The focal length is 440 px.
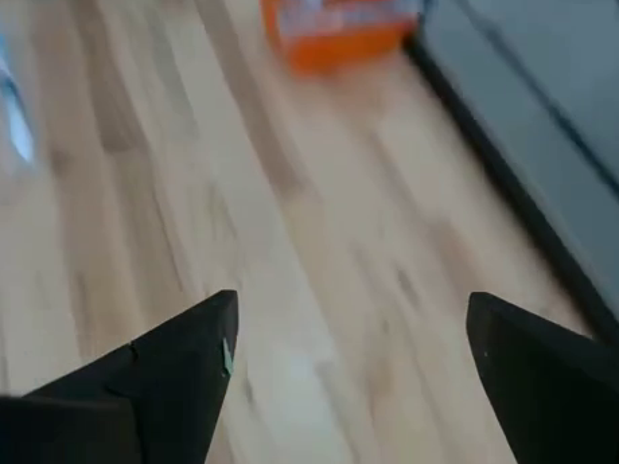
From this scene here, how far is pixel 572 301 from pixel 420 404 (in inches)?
7.34

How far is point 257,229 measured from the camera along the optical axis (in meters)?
0.377

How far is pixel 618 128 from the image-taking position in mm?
1975

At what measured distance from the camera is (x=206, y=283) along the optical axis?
1.130 feet

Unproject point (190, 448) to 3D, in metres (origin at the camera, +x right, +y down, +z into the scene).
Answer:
(-0.021, 0.039, 0.077)

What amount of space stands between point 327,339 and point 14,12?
0.455 m

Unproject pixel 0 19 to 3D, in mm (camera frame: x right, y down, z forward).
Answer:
(-311, -214, 438)

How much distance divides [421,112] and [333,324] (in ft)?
0.902

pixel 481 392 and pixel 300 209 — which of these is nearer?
pixel 481 392

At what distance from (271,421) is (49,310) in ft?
0.582

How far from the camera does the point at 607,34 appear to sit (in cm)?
236.9

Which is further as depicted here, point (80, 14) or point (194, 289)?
point (80, 14)

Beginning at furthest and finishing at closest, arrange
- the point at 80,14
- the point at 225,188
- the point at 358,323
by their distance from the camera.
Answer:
the point at 80,14
the point at 225,188
the point at 358,323

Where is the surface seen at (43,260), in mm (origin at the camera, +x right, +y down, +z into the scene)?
(-200, 21, 328)

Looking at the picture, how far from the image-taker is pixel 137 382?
2.42 inches

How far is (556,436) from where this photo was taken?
73 mm

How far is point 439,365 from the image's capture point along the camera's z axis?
0.348m

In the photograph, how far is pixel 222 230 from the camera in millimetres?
370

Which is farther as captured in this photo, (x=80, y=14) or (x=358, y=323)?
(x=80, y=14)

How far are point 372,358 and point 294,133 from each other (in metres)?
0.230

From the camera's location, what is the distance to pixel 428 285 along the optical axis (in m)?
0.382

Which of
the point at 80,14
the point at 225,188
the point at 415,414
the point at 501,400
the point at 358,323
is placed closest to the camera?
the point at 501,400

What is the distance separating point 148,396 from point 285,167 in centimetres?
36.4
